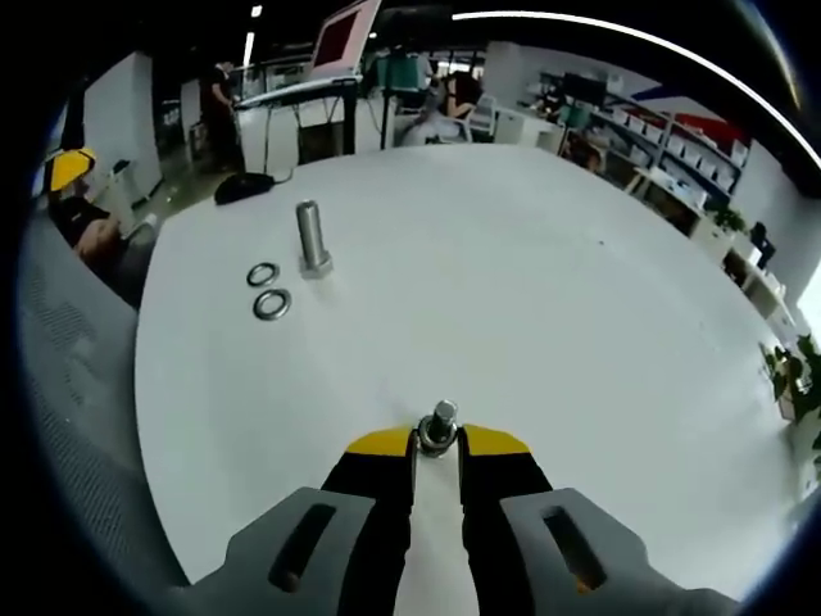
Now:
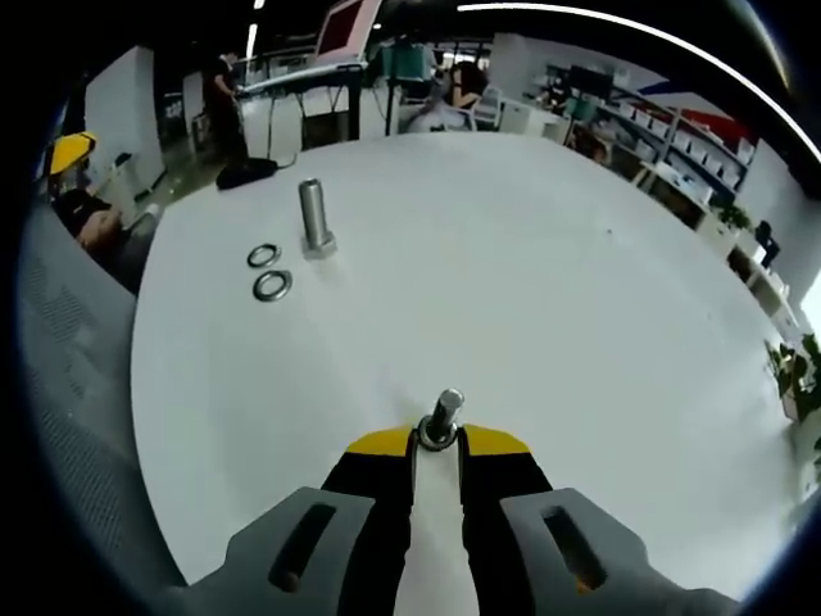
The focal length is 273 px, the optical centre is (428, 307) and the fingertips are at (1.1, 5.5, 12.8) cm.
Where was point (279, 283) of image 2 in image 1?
[279, 302]
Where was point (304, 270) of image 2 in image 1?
[302, 289]
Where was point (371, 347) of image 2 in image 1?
[368, 362]
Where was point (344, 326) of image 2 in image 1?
[342, 344]
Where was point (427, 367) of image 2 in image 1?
[423, 379]
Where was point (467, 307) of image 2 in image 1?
[461, 321]
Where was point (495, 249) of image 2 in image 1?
[490, 266]
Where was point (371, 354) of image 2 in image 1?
[368, 369]
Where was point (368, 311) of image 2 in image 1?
[365, 329]
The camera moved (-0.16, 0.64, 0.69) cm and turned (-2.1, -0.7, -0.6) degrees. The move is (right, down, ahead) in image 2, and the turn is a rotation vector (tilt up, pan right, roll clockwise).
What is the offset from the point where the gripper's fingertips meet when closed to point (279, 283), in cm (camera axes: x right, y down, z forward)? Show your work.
In image 1: (279, 302)
Lens distortion: too large to triangulate
Depth ≈ 20.1 cm
Right of the camera ≈ -12.3 cm
Down from the camera ≈ -2.0 cm
From the fingertips = (right, down, depth) - fingertips = (-12.3, -2.0, 20.1) - (1.1, 5.5, 12.8) = (-13.4, -7.5, 7.3) cm
Between the fingers? no
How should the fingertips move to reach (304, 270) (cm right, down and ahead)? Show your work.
In image 1: (302, 289)
Lens distortion: small
Without the rotation = (302, 289) rotated by (2.1, 0.7, 0.6) degrees = (306, 278)
Shift in y = 278 - 270 = 8 px, too small to triangulate
Depth ≈ 21.3 cm
Right of the camera ≈ -10.5 cm
Down from the camera ≈ -3.1 cm
From the fingertips = (right, down, depth) - fingertips = (-10.5, -3.1, 21.3) - (1.1, 5.5, 12.8) = (-11.6, -8.6, 8.5) cm
Between the fingers? no
